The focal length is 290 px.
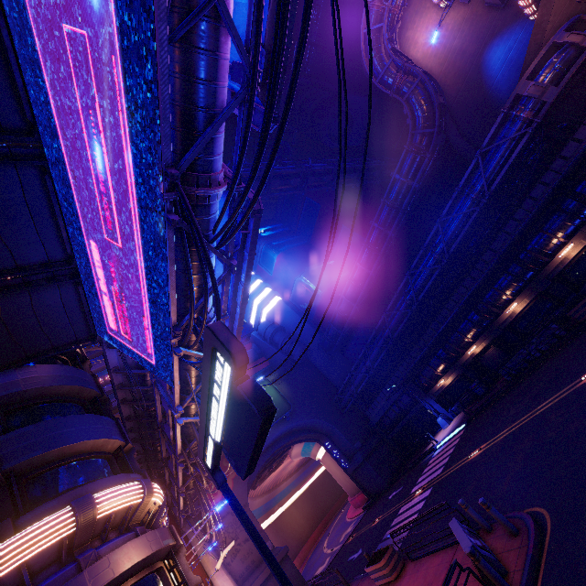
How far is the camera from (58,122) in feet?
23.4

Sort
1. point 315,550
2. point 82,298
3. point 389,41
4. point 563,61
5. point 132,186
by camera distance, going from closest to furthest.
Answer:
point 132,186 < point 82,298 < point 563,61 < point 389,41 < point 315,550

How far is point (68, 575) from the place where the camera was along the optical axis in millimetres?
8305

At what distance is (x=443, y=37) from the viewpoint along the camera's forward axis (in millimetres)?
27250

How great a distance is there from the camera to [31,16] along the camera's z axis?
234 inches

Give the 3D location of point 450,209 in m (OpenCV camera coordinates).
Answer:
(23.03, -12.21, 42.72)

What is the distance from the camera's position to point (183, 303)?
32.0 ft

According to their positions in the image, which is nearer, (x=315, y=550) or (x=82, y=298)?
(x=82, y=298)

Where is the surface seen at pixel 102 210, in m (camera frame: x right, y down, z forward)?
(-5.24, -2.27, 8.04)

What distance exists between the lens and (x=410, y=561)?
13047mm

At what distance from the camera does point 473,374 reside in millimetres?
26406

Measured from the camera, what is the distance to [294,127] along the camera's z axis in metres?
51.3

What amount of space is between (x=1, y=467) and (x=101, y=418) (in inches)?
140

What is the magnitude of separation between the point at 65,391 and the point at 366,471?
3257cm

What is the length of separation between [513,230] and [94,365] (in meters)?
55.0

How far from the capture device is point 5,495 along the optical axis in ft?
30.7

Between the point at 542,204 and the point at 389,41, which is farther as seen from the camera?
the point at 389,41

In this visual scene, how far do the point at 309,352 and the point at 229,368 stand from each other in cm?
3683

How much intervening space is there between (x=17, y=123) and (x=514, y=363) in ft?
91.9

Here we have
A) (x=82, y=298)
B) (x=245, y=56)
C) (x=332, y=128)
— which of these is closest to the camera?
(x=245, y=56)

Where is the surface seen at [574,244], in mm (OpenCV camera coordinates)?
(17822, -3101, 18547)

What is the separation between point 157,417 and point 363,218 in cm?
3595

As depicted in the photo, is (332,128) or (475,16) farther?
(332,128)
